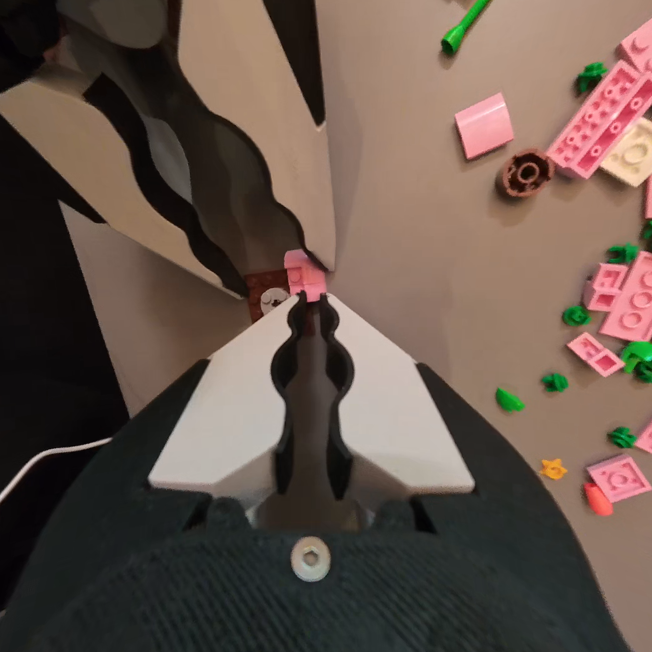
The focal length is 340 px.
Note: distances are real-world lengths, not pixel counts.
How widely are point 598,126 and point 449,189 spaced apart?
0.05 m

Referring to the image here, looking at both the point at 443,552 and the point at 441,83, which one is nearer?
the point at 443,552

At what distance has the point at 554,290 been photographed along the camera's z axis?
5.46 inches

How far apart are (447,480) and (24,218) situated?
0.796 ft

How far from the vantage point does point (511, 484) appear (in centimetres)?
6.6

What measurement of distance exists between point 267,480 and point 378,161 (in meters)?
0.13

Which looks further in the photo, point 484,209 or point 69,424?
point 69,424

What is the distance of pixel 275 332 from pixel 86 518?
0.06 m

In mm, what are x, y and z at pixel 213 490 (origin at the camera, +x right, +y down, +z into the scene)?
(-21, 31, 62)

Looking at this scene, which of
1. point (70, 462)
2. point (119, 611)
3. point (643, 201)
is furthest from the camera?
point (70, 462)

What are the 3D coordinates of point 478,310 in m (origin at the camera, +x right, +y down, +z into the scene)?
(0.065, -0.007, 0.147)

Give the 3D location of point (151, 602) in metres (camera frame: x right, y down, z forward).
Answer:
(-0.024, 0.037, 0.044)

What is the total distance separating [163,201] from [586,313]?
0.16 metres

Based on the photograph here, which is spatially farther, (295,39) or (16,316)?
(16,316)

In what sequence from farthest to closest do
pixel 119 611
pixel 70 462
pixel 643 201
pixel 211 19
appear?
pixel 70 462 > pixel 643 201 > pixel 211 19 > pixel 119 611

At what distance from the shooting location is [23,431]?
163mm

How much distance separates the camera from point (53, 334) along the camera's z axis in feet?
0.61

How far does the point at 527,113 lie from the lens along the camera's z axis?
0.13 m

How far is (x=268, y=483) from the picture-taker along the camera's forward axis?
0.07m

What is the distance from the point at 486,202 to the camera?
13.7 centimetres

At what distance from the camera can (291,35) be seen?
0.08 meters

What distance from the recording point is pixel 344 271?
0.16 m

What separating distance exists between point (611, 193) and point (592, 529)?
0.473ft
